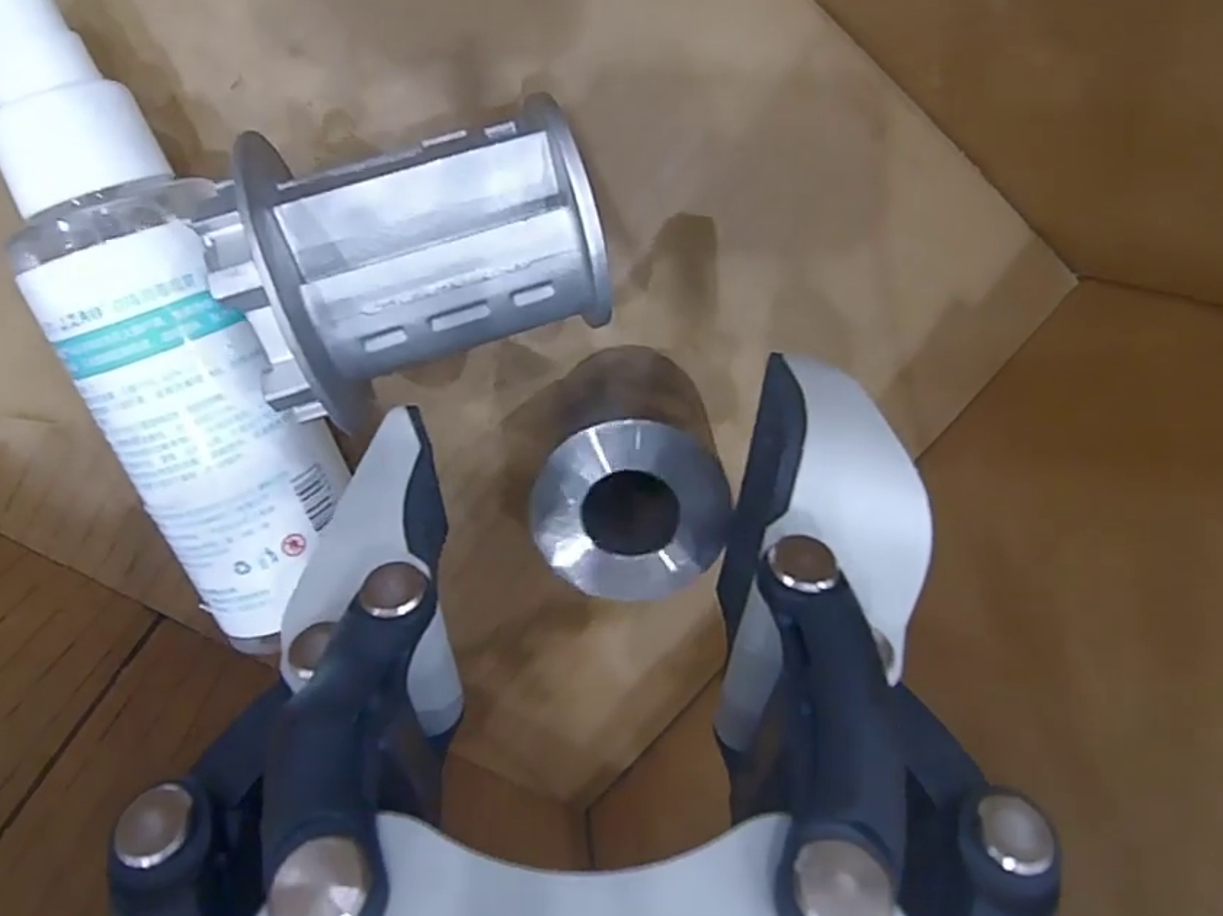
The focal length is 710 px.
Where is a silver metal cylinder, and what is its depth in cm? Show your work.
Position in the image: (451, 243)
Edge pixels: (218, 300), (598, 216)
Span in the image = √((598 - 218)² + (300 - 216)²) = 389 px
Real span ≈ 7.1 cm
Distance = focal length · real span / span in the image = 710 · 7.1 / 389 = 13.0 cm
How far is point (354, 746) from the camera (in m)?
0.073
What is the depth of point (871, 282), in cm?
19.0
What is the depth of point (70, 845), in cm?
13.6
